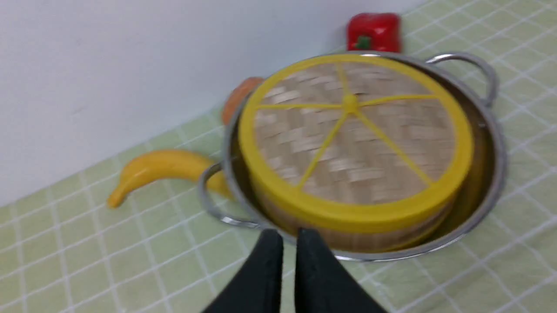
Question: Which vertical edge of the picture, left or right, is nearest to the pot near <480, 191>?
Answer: Right

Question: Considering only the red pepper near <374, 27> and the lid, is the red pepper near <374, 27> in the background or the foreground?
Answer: The background

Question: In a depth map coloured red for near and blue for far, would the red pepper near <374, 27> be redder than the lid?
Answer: No

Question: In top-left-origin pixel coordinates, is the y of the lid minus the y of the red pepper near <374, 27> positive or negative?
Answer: Positive

